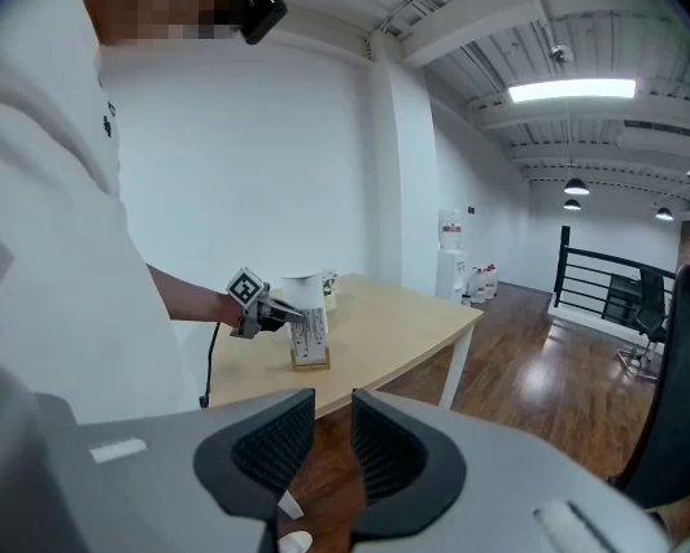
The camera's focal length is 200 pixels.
<question>Judging by depth only, is the spot at x=236, y=307 nearer to the viewer than the spot at x=267, y=210? Yes or no?</question>
<answer>yes</answer>
<question>What's the distance from my viewpoint to the spot at x=514, y=260?</question>
<answer>roughly 3553 millimetres</answer>
<question>Any idea how far the spot at x=236, y=307 is from the spot at x=267, y=210?</question>
<answer>roughly 864 millimetres</answer>
<question>How far does the camera sit from the spot at x=186, y=143?</question>
<answer>roughly 790 millimetres</answer>
<question>What is the Euclidean distance between the spot at x=449, y=323 and the spot at x=514, y=260?</question>
<answer>roughly 4362 millimetres</answer>
<question>Report the point-to-point distance between the spot at x=366, y=291 and the spot at x=357, y=133.</question>
<answer>roughly 1214 millimetres</answer>
<question>Would the spot at x=366, y=291 be more than 2000 millimetres from the camera in this shot? Yes or no?</question>
<answer>no</answer>
